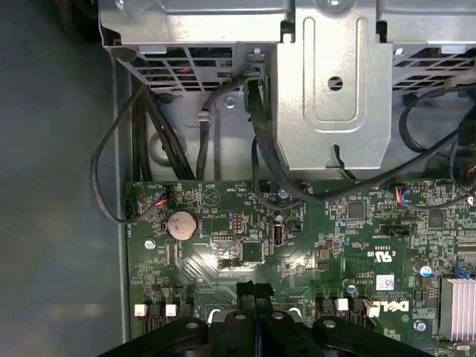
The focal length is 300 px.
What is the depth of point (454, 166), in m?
0.208
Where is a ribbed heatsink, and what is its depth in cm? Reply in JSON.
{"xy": [457, 305], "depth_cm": 20.6}
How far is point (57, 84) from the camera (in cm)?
13.4
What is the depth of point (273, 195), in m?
0.209
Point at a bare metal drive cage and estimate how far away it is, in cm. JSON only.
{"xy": [335, 97], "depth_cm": 12.3}
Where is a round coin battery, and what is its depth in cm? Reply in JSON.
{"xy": [180, 224], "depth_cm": 20.3}
